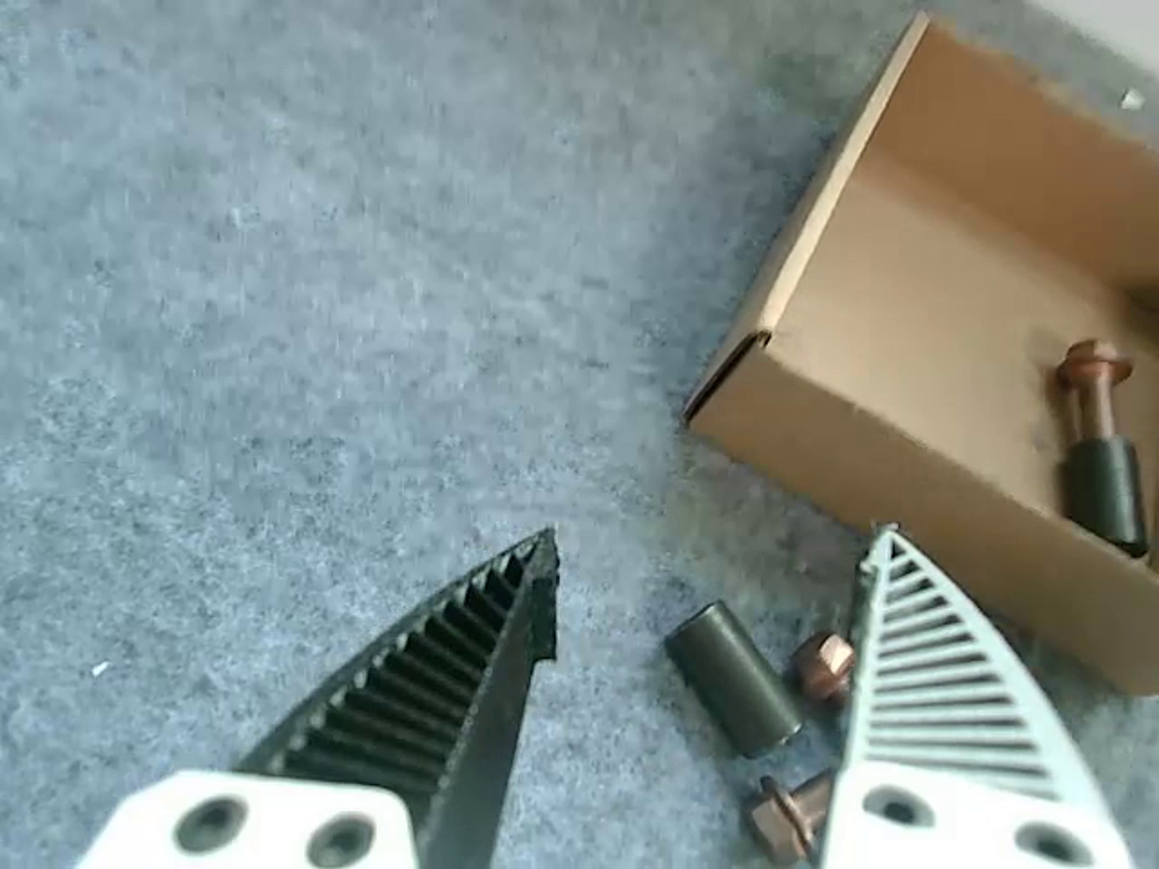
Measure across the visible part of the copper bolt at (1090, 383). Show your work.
Actual size: about 2.9 cm
Edge pixels: (1078, 431), (1102, 341)
Size in pixels = sqrt((1102 - 1078)^2 + (431 - 341)^2) = 93 px
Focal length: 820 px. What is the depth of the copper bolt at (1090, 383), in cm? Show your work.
Distance = focal length * actual size / size in pixels = 820 * 2.9 / 93 = 25.6 cm
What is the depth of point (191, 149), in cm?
23.2
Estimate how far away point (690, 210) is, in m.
0.268
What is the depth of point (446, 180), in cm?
24.9
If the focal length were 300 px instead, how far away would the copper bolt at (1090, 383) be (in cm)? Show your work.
Distance = focal length * actual size / size in pixels = 300 * 2.9 / 93 = 9.4 cm
